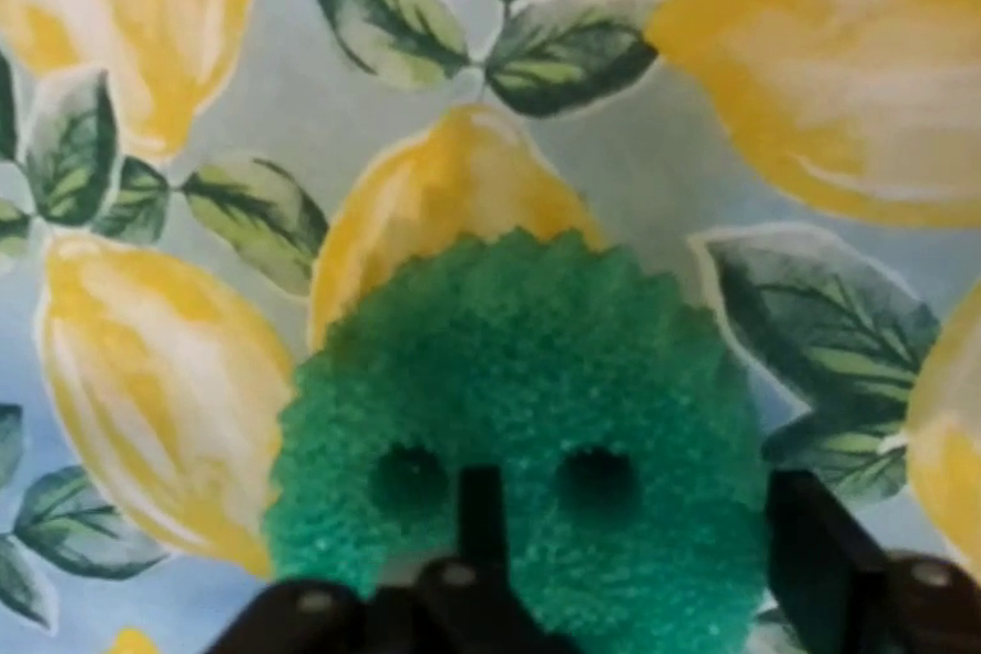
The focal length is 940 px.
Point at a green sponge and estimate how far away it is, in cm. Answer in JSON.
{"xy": [529, 362], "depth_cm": 15.4}
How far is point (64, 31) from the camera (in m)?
0.20
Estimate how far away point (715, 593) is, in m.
0.16
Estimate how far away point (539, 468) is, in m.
0.16
